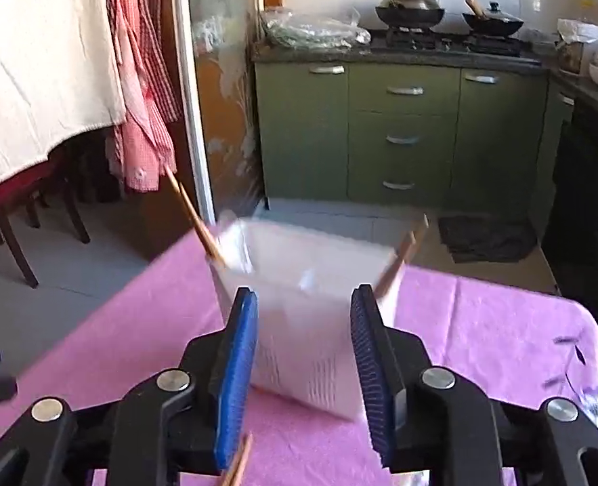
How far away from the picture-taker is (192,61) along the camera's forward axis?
1.154 m

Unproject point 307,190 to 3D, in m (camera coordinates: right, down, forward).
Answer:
(0.042, -0.250, 1.995)

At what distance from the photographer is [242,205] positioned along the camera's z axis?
5.979ft

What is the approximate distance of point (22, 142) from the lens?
0.902m

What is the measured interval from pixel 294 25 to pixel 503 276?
1.380 meters

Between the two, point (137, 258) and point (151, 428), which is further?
point (137, 258)

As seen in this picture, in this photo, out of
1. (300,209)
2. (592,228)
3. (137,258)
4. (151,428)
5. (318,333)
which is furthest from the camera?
(300,209)

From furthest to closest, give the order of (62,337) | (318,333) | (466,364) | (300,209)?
(300,209)
(62,337)
(466,364)
(318,333)

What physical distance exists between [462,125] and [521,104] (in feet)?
0.927

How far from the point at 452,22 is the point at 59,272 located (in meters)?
2.289

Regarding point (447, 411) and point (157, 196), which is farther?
point (157, 196)

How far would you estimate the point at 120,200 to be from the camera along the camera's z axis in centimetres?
224.7

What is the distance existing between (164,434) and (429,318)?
1.416 ft

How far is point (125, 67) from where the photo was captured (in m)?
1.088

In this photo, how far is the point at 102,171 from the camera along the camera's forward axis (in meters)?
2.190

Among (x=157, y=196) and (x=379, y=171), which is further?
(x=379, y=171)

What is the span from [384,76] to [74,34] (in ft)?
3.909

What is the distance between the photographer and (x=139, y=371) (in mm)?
410

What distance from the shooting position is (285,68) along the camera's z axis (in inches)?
65.07

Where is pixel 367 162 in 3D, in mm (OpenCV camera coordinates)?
(308, -359, 1833)

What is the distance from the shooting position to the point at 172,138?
1.293 m

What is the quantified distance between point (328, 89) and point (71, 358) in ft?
5.009

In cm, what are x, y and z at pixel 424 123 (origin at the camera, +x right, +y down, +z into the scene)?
(53.4, -50.1, 166.6)
